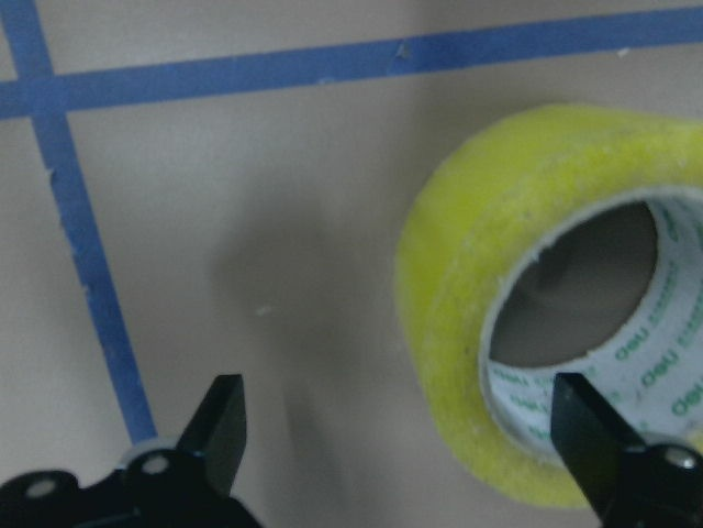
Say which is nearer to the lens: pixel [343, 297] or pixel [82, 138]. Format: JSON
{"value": "pixel [82, 138]"}
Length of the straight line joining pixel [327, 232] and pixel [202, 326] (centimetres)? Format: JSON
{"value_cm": 5.3}
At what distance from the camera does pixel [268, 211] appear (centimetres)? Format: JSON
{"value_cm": 15.9}
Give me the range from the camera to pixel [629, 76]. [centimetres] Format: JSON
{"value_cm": 15.5}
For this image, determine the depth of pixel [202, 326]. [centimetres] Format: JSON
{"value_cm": 17.1}
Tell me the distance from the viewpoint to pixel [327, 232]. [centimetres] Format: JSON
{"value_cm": 16.3}
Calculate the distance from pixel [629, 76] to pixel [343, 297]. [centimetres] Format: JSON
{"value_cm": 11.2}
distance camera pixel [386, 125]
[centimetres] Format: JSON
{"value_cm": 15.3}
